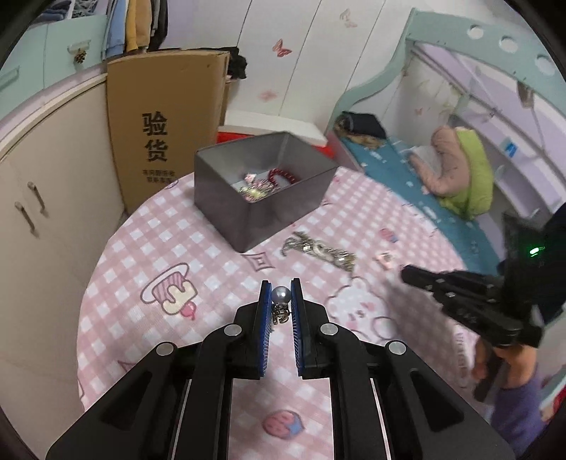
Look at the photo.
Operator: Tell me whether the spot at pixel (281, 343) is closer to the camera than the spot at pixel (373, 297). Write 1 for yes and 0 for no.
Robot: 1
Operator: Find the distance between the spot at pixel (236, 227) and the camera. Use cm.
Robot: 19.3
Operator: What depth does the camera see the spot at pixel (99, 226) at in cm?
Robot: 69.9
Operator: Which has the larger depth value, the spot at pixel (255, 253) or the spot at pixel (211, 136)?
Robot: spot at pixel (211, 136)
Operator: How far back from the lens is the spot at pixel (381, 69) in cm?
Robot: 110.0
